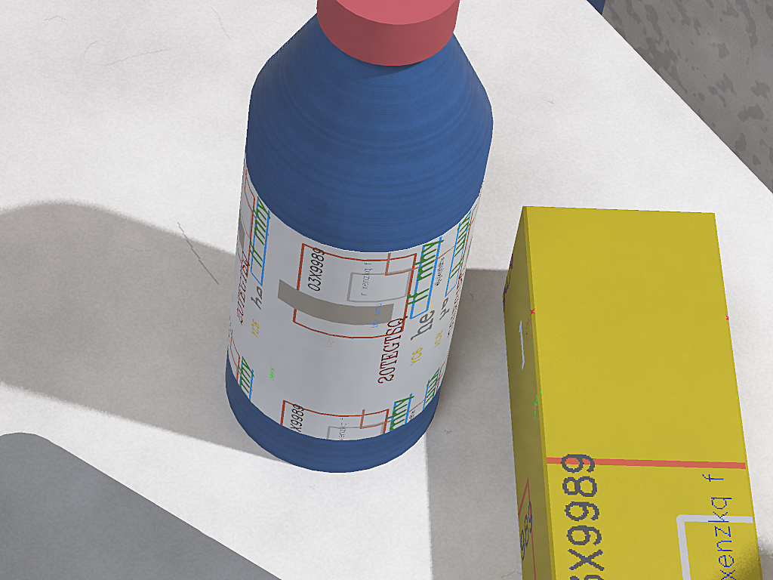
(1) Depth reading at the bottle at pixel (354, 232)? Use a full sentence.
Solution: The camera's distance to the bottle at pixel (354, 232) comes out to 590 millimeters.
(2) farther from camera: pixel (624, 224) than pixel (442, 122)? Write 1 for yes and 0 for no.
Solution: 1
(3) What's the distance from my viewpoint to pixel (409, 279)? Use a full sentence.
Solution: The depth of pixel (409, 279) is 608 millimeters.
